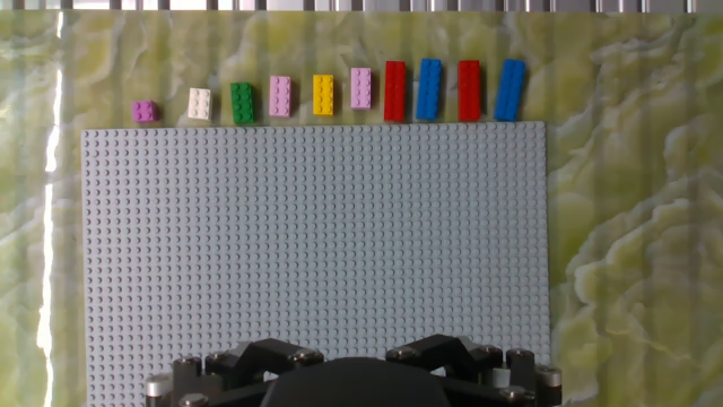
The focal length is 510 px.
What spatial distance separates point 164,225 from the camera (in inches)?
16.33

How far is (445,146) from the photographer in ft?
1.379

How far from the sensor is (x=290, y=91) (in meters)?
0.412

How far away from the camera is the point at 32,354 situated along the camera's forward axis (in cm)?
41.3

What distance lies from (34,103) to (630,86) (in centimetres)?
48.9

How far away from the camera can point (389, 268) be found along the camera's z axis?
419 millimetres

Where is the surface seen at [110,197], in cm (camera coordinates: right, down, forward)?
(-20.6, -0.1, 41.4)

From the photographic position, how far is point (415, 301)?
42.0cm

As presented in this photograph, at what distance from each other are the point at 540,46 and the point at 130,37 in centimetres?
33.6

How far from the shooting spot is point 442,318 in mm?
419

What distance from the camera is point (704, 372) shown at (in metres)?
0.427

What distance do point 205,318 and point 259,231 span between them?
0.082 metres

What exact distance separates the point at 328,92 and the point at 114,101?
17.3cm

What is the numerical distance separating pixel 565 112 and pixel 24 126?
442 mm

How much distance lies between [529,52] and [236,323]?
32.8cm

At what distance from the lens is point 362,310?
1.368ft

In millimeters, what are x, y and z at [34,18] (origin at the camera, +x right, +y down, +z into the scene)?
(-268, -146, 414)

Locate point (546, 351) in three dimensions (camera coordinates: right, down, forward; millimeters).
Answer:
(149, 125, 422)
